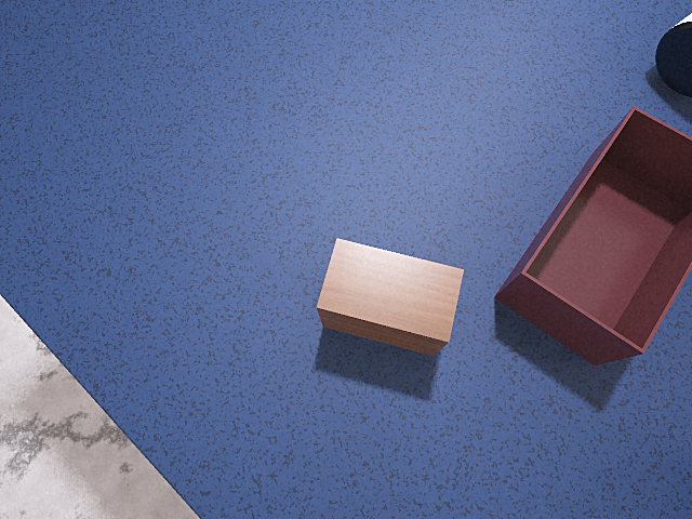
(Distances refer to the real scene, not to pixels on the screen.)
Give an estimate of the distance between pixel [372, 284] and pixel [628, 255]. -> roughly 10 inches
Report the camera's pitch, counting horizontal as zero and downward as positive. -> roughly 71°
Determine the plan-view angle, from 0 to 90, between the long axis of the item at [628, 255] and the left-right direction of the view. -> roughly 53°
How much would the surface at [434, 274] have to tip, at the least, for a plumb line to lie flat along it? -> roughly 90°
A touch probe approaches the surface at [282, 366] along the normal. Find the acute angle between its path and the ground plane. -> roughly 90°
